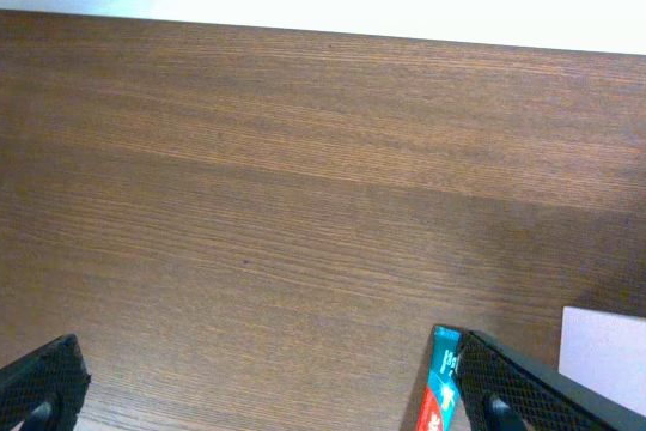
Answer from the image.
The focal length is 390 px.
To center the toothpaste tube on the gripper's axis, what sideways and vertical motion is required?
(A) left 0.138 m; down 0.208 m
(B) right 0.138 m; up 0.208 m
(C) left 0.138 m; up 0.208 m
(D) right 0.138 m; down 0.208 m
(D)

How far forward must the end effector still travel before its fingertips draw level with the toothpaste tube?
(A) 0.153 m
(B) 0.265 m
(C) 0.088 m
(A)

